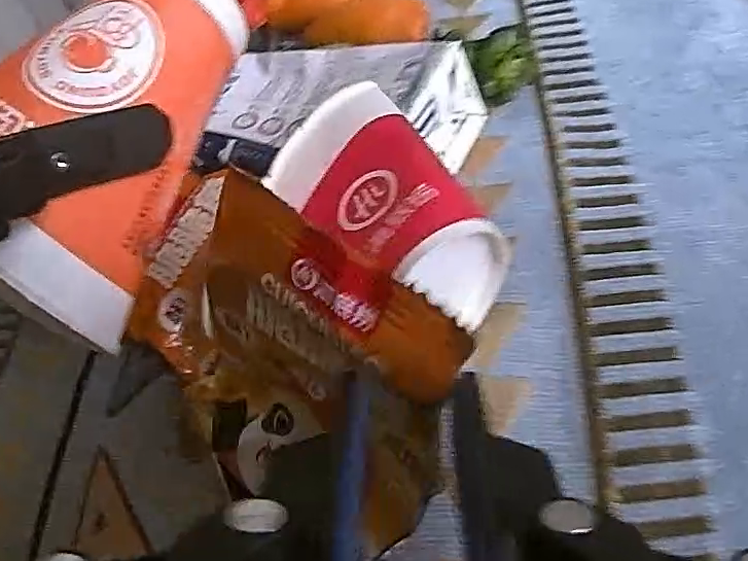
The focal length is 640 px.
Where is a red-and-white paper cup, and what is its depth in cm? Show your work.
Location: (358, 172)
Edge pixels: (305, 122), (500, 288)
Span in the image = sqrt((500 - 305)^2 + (288 - 122)^2) = 256 px
Real span: about 7.5 cm
Depth = focal length * real span / span in the image = 640 * 7.5 / 256 = 18.8 cm
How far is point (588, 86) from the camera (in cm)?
26.0
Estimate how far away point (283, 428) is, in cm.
13.5
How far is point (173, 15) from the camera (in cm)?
18.0
